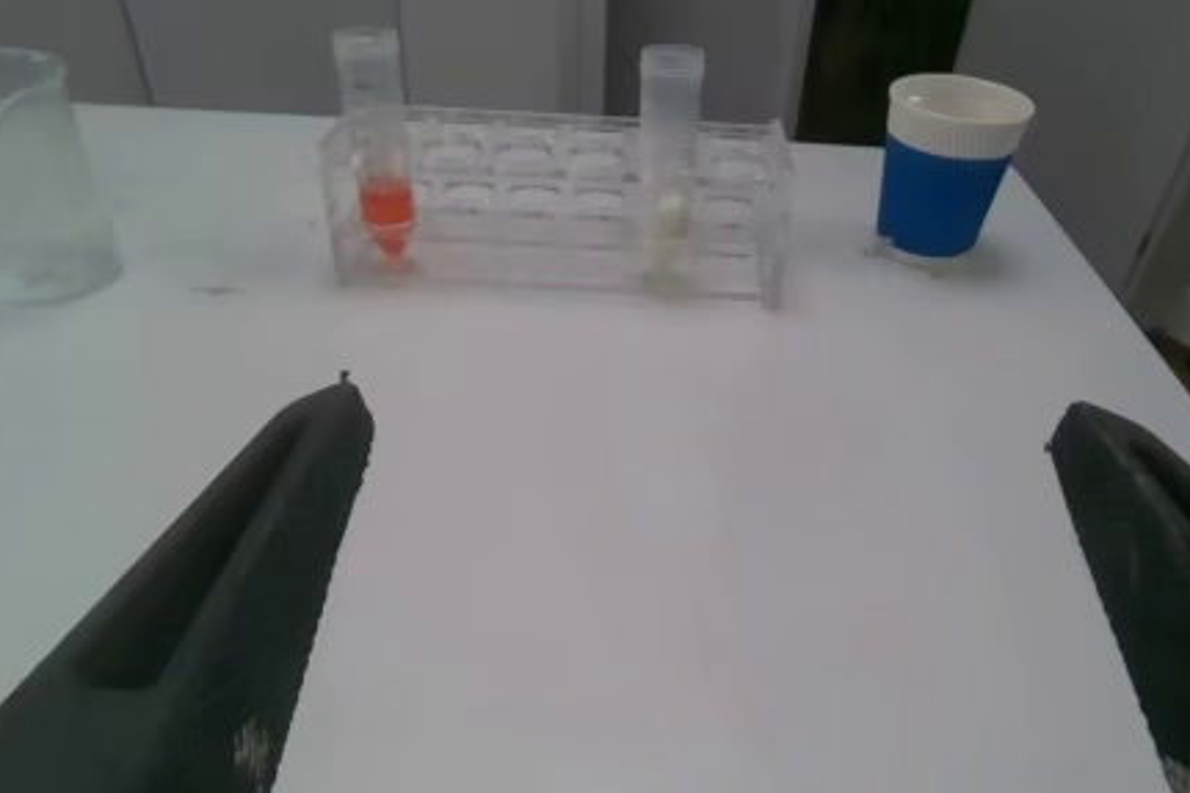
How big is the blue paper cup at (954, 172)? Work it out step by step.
Physical size ≈ 10.3 cm
Endpoints: (946, 258), (964, 77)
Size in pixels = sqrt((964 - 946)^2 + (258 - 77)^2) = 182 px
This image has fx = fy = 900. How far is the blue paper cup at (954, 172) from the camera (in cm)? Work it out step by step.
Depth = focal length * physical size / size in pixels = 900 * 10.3 / 182 = 50.9 cm
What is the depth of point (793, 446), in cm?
39.3
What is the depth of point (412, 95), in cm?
136.4
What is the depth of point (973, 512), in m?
0.36
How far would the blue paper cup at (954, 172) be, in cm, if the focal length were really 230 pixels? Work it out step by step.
Depth = focal length * physical size / size in pixels = 230 * 10.3 / 182 = 13.0 cm
